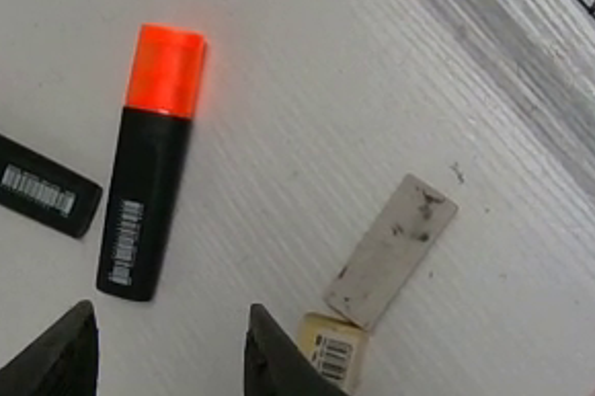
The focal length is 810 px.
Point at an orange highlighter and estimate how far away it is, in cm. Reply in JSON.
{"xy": [154, 117], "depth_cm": 30.3}
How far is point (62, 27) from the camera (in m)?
0.333
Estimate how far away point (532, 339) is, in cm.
27.6
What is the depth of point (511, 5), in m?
0.277
